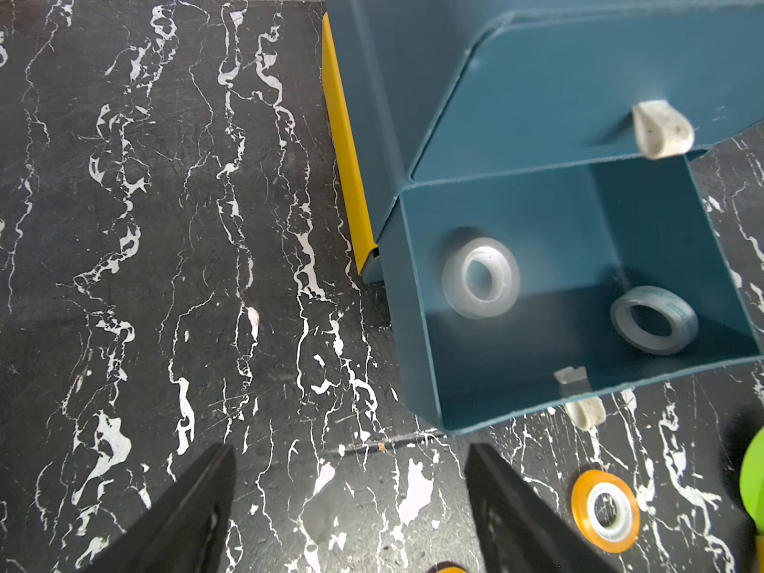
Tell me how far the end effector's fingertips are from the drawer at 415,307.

around 0.078 m

